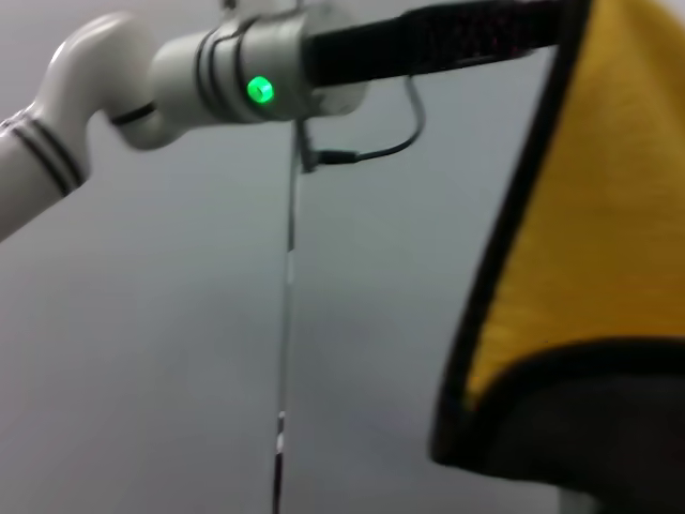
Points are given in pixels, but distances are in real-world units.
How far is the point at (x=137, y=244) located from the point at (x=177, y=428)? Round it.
19 cm
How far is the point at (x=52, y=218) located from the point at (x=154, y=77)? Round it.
31 cm
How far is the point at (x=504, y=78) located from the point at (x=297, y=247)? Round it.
32 cm
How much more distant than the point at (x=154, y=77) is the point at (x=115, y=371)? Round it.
21 cm
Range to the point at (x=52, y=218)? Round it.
68 cm
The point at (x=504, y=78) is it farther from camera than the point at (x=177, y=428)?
yes
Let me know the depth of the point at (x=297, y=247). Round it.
70 cm
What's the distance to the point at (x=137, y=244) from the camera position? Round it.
68 cm
